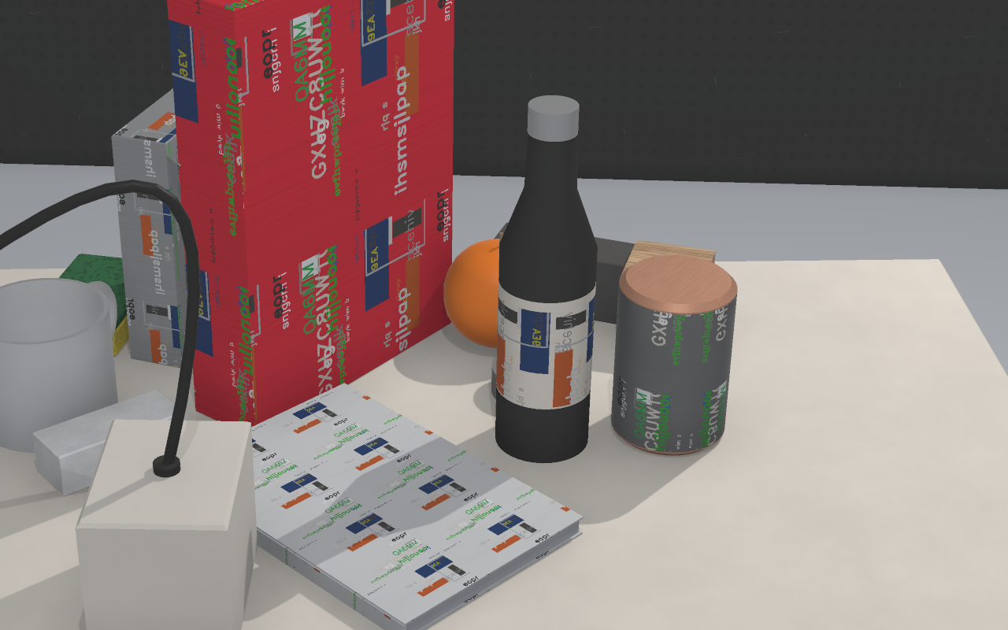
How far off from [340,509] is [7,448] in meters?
0.231

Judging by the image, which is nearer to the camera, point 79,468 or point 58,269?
point 79,468

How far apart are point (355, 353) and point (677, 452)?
0.752 ft

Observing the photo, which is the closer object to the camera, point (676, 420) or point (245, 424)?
point (245, 424)

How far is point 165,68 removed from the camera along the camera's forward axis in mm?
3665

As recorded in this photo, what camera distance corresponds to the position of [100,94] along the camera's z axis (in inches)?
145.45

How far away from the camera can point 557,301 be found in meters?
1.117

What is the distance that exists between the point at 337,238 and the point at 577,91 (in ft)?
8.290

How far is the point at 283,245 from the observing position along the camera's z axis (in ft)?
3.772

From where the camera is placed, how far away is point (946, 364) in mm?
1293

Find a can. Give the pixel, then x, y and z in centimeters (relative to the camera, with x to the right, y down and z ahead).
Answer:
(672, 353), at (10.4, 2.4, 114.3)

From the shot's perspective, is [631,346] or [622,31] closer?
[631,346]

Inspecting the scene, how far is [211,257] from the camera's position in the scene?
3.762 ft

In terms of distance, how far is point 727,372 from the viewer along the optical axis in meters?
1.173

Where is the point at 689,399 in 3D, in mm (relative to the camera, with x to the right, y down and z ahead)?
(116, 53, 1160)

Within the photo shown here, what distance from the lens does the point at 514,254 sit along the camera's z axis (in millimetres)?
1113

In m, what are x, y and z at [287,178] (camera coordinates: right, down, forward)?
(-0.132, -0.083, 1.133)

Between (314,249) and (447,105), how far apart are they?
0.145 meters

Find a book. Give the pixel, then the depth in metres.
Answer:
(393,511), 1.101 metres
